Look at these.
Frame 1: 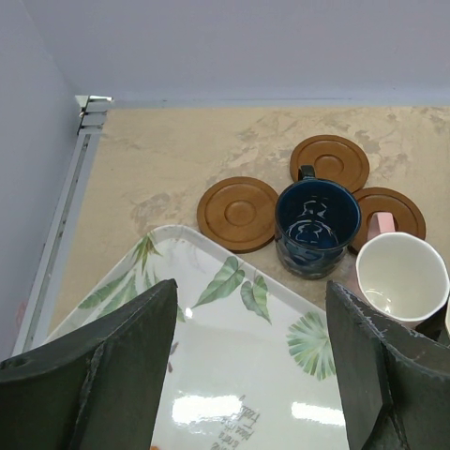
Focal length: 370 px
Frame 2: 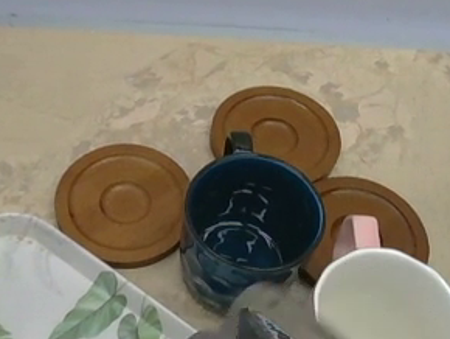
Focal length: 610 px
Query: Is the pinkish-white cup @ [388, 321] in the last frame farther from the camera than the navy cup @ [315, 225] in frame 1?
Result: no
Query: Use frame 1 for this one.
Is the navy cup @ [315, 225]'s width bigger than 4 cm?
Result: yes
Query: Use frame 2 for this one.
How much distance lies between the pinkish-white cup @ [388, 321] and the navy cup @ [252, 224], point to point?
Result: roughly 12.1 cm
